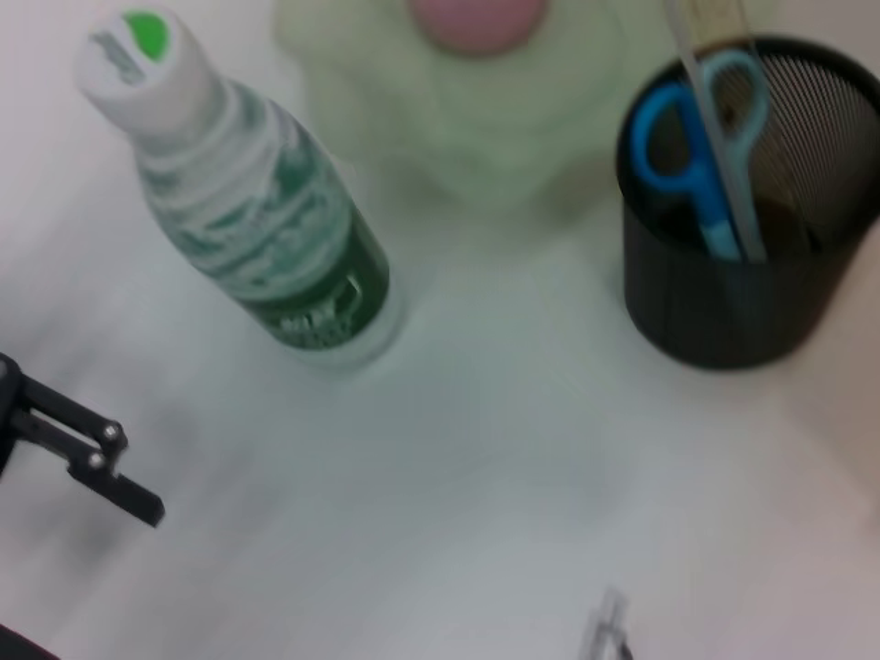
Depth to the bottle, please. Give it in mm. Number only. 265
how wide is the bottle, more than 100 mm? No.
Measure how far the bottle at [255, 227] and the pen holder at [750, 275] are from each other. Give it in mm. Number only. 154
